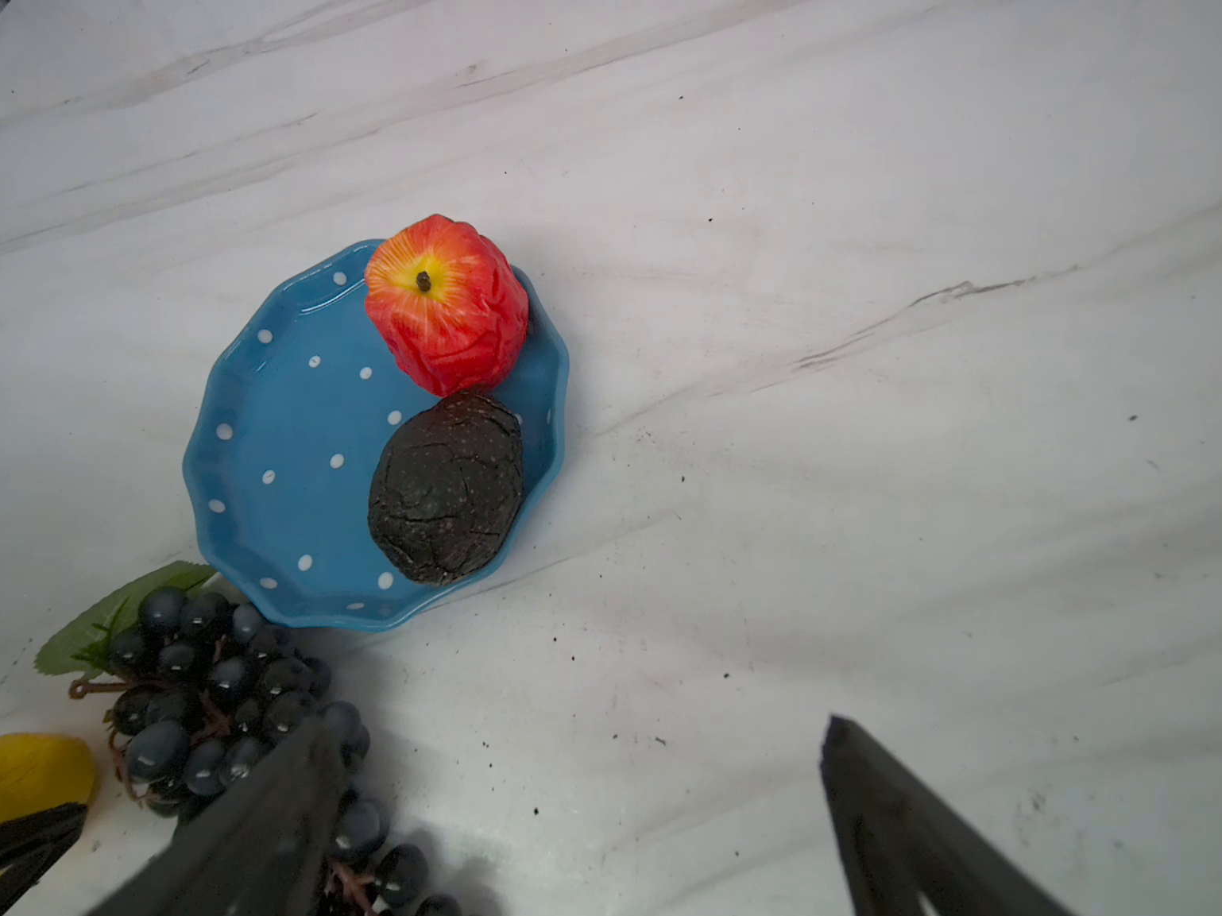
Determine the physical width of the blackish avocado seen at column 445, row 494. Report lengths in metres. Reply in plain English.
To grasp the blackish avocado seen at column 445, row 494, the gripper must open about 0.056 metres.
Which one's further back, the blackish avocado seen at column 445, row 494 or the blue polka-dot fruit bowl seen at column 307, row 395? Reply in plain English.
Of the blackish avocado seen at column 445, row 494 and the blue polka-dot fruit bowl seen at column 307, row 395, the one with the larger depth is the blue polka-dot fruit bowl.
